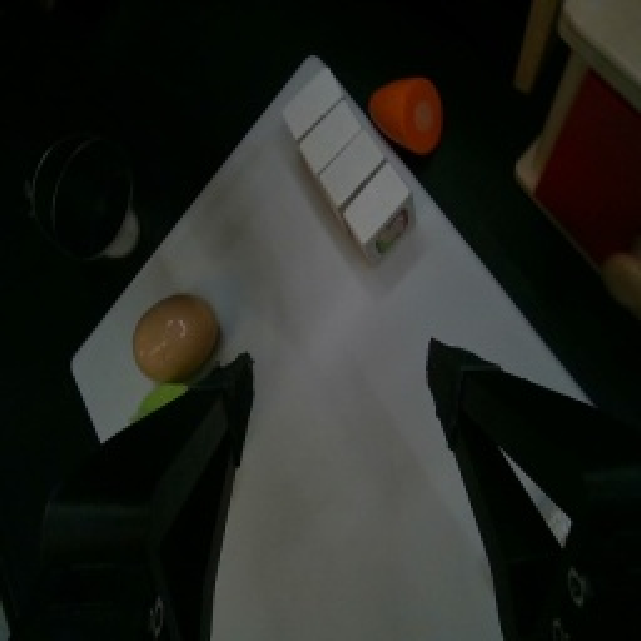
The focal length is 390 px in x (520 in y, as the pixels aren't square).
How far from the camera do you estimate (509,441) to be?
9.4cm

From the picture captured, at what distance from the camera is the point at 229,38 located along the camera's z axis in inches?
13.66

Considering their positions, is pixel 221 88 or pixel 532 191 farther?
pixel 221 88

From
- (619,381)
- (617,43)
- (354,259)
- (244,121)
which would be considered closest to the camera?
(617,43)

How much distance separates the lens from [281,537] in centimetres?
25.8

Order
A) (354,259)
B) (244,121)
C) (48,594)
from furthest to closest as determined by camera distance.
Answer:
(244,121) > (354,259) > (48,594)

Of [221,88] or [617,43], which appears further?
[221,88]

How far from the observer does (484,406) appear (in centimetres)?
10.5

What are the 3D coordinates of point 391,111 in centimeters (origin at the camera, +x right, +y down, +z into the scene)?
(4.8, -10.5, 26.0)

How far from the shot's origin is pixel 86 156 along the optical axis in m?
0.381

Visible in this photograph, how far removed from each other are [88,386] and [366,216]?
0.261 m

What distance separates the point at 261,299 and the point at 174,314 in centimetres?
6.2

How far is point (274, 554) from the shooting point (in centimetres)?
25.8

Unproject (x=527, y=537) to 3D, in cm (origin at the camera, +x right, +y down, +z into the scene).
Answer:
(5.5, 4.3, 10.4)

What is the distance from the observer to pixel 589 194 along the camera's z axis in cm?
19.6

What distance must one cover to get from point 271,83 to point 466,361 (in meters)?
0.269

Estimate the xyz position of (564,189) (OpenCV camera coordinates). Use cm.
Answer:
(13.3, -5.4, 21.1)

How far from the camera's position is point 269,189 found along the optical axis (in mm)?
304

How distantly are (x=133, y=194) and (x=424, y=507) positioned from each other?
309 mm

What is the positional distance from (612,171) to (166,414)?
20.0cm

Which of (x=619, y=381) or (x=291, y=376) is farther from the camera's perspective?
(x=291, y=376)

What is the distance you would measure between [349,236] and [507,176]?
4.15 inches

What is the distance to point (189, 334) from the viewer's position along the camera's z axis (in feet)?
0.866
